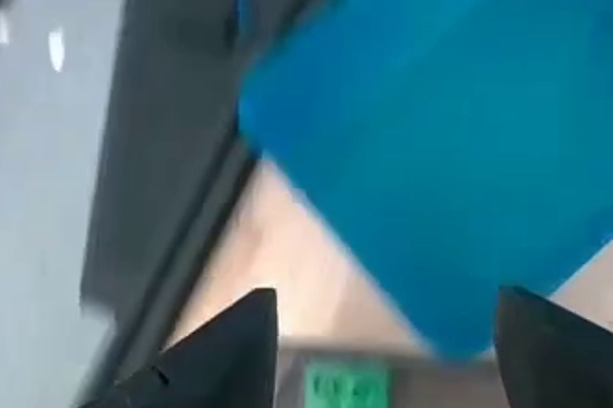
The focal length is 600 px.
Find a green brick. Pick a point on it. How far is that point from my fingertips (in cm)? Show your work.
Where the fingertips would meet: pixel (381, 306), depth ≈ 11.0 cm
Green brick: pixel (344, 405), depth ≈ 22.9 cm
Forward = object depth - fingertip depth = 22.9 - 11.0 = 11.9 cm
Right of the fingertips ≈ -0.3 cm
Down from the fingertips ≈ 5.9 cm
Distance = sqrt(forward^2 + right^2 + down^2) = sqrt(11.9^2 + (-0.3)^2 + 5.9^2) = 13.3 cm
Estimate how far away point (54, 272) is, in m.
1.230
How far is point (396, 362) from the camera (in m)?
0.249
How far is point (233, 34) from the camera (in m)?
0.302
